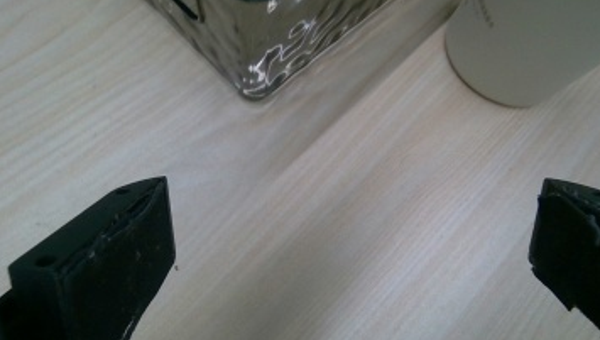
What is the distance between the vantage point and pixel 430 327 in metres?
0.17

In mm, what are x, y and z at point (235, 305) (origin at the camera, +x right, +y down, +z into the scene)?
(-29, 61, 168)

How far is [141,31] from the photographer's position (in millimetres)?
207

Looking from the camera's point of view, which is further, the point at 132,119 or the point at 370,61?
the point at 370,61

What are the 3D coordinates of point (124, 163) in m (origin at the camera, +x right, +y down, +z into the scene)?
(-0.086, -0.003, 0.184)

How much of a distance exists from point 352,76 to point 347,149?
45mm

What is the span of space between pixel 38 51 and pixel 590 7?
260 mm

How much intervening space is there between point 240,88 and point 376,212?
0.10m

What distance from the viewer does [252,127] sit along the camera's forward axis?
0.641ft

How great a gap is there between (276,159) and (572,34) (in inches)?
5.81

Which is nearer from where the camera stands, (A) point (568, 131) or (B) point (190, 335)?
(B) point (190, 335)

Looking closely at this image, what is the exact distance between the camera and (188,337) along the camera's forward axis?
162mm

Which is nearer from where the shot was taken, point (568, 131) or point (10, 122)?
point (10, 122)

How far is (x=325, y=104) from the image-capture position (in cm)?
20.4

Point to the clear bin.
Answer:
(256,44)

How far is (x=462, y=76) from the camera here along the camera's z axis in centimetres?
21.5

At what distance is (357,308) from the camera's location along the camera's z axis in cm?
17.1

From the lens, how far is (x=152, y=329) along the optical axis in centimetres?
16.2
